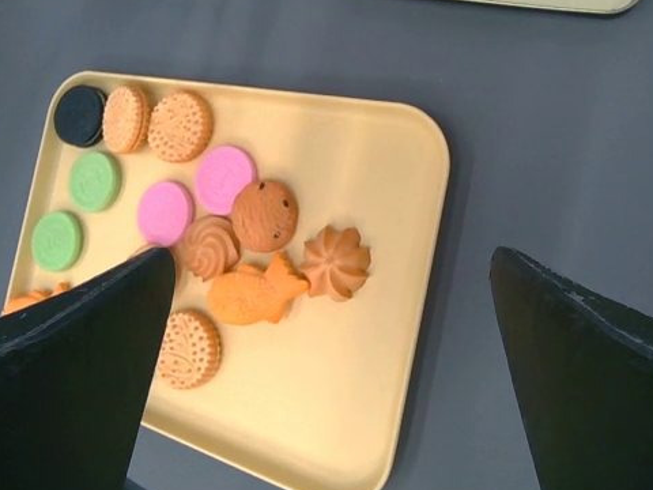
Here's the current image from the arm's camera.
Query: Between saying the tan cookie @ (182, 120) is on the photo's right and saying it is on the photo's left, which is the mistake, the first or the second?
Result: the first
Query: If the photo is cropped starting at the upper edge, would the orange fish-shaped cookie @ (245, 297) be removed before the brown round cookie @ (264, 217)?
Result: no
